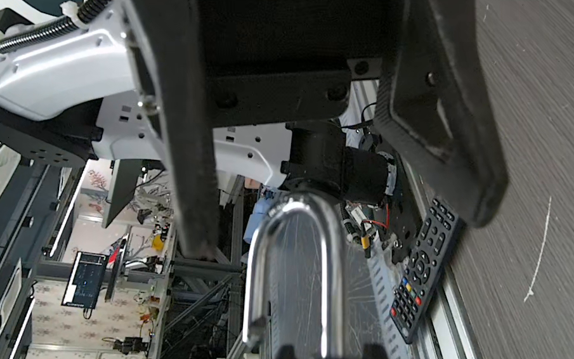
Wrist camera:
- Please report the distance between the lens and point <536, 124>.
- 33.3 centimetres
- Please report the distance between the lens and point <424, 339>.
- 42.9 centimetres
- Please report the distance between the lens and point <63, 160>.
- 43.9 centimetres
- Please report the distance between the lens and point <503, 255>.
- 35.3 centimetres
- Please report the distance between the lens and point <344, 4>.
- 13.2 centimetres
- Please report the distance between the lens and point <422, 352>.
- 43.1 centimetres
